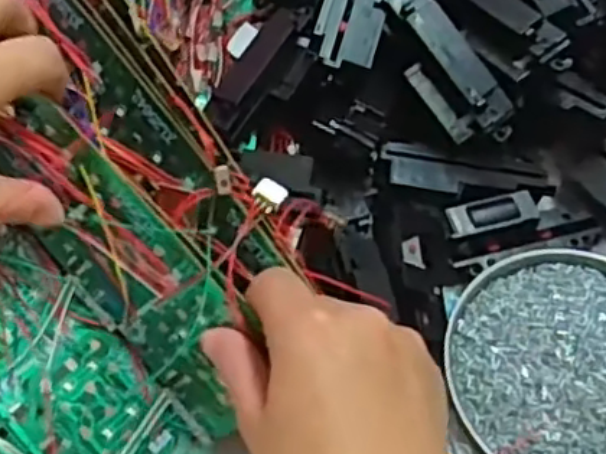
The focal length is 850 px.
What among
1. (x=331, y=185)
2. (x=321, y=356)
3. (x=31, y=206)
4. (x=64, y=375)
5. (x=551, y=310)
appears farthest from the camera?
(x=331, y=185)

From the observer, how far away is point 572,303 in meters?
0.452

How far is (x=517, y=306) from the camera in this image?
0.458 metres

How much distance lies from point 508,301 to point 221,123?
183mm

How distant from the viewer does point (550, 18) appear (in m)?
0.473

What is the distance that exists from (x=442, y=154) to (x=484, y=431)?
155 millimetres

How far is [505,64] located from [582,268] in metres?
0.121

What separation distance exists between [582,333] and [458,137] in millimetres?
125

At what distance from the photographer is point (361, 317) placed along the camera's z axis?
33.2cm

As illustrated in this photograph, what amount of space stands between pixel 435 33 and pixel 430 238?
0.379ft

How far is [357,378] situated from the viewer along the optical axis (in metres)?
0.318

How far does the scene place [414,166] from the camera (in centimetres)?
48.8

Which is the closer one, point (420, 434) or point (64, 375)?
point (420, 434)

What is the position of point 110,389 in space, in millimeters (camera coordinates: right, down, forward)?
(-93, 79, 414)

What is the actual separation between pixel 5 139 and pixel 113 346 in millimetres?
116

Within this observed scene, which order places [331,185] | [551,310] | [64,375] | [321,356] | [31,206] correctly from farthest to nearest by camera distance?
[331,185] > [551,310] > [64,375] > [31,206] > [321,356]

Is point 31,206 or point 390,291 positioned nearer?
point 31,206

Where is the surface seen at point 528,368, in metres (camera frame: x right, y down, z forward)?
(0.112, 0.070, 0.437)

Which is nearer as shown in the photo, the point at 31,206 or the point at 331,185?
the point at 31,206

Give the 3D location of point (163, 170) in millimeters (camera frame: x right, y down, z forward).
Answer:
(-67, -27, 404)

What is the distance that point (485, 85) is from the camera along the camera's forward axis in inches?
18.73

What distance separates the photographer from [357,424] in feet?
1.018

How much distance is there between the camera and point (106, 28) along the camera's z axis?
401mm
